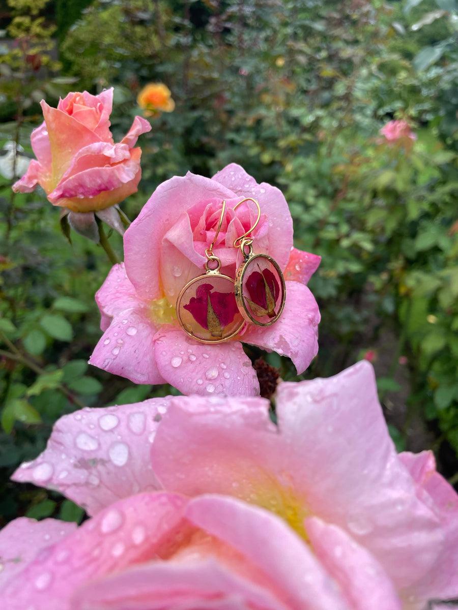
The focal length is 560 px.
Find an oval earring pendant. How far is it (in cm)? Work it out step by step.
Pixel: (259, 288)
Edges: (250, 244), (265, 326)
Size in pixels = √((265 - 250)² + (326 - 244)²) = 83 px
Physical size ≈ 2.5 cm
Distance from the camera = focal length × physical size / size in pixels = 560 × 2.5 / 83 = 16.9 cm
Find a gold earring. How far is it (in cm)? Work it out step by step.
Pixel: (209, 301)
Edges: (207, 342), (223, 201)
Size in pixels = √((223 - 207)² + (342 - 201)²) = 142 px
Physical size ≈ 4.4 cm
Distance from the camera = focal length × physical size / size in pixels = 560 × 4.4 / 142 = 17.4 cm
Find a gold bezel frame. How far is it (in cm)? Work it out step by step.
Pixel: (239, 289)
Edges: (254, 254), (257, 326)
Size in pixels = √((257 - 254)² + (326 - 254)²) = 72 px
Physical size ≈ 2.2 cm
Distance from the camera = focal length × physical size / size in pixels = 560 × 2.2 / 72 = 17.1 cm
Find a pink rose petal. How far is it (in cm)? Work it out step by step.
Pixel: (98, 454)
Edges: (15, 480), (166, 409)
Size in pixels = √((166 - 15)² + (480 - 409)²) = 167 px
Physical size ≈ 3.7 cm
Distance from the camera = focal length × physical size / size in pixels = 560 × 3.7 / 167 = 12.4 cm
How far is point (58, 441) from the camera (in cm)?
12.4
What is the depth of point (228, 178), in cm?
18.2
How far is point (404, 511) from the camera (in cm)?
11.0
